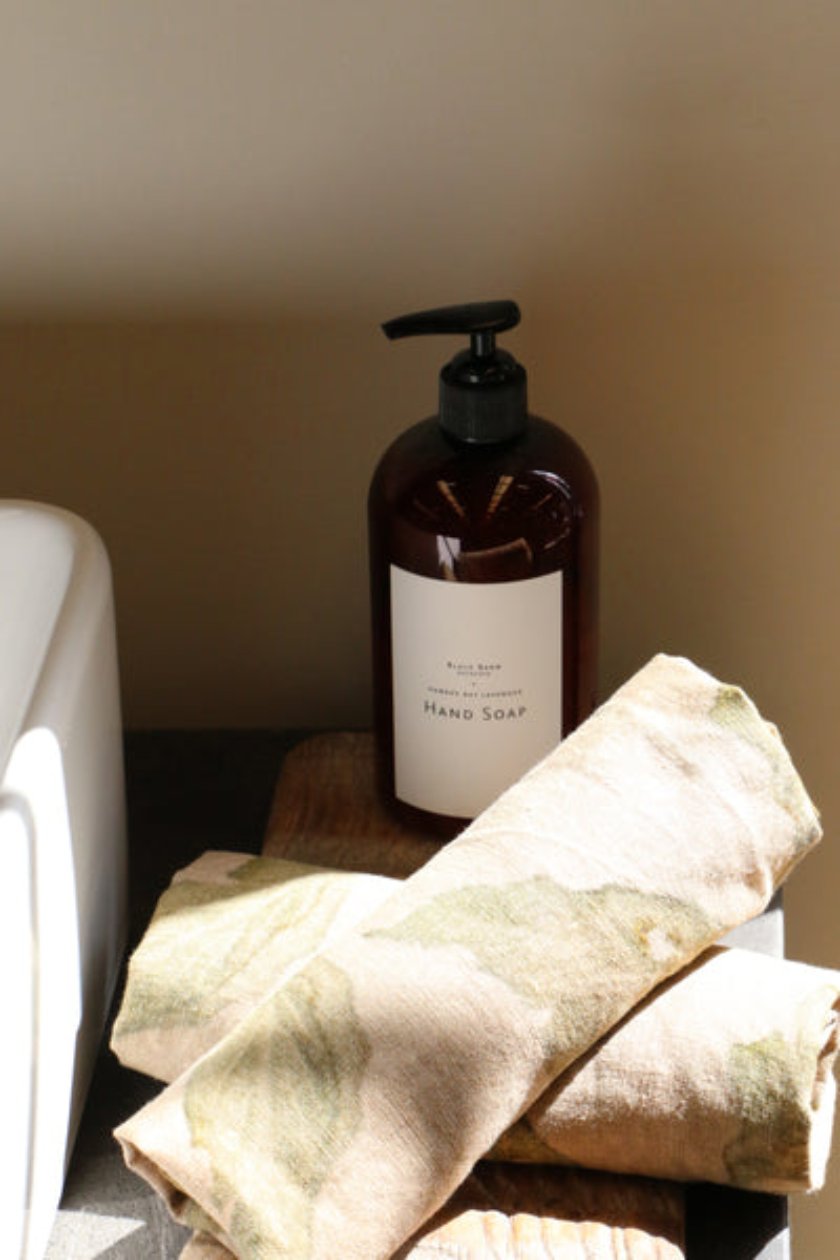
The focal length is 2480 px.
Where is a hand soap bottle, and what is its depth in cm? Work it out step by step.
Location: (477, 584)
Edge pixels: (452, 832), (490, 303)
Span in pixels = √((490 - 452)² + (832 - 303)²) = 530 px
Actual span ≈ 18.5 cm
Depth = focal length · actual span / span in pixels = 2480 · 18.5 / 530 = 86.6 cm
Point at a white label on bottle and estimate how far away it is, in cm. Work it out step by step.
Location: (473, 685)
Edge pixels: (452, 815), (490, 582)
Span in pixels = √((490 - 452)² + (815 - 582)²) = 236 px
Actual span ≈ 8.3 cm
Depth = focal length · actual span / span in pixels = 2480 · 8.3 / 236 = 87.2 cm
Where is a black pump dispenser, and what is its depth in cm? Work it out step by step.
Location: (475, 370)
Edge pixels: (448, 307), (505, 439)
Span in pixels = √((505 - 448)² + (439 - 307)²) = 144 px
Actual span ≈ 4.9 cm
Depth = focal length · actual span / span in pixels = 2480 · 4.9 / 144 = 84.4 cm
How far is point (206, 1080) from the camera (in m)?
0.732
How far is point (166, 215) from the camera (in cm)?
93.2
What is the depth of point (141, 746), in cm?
100.6
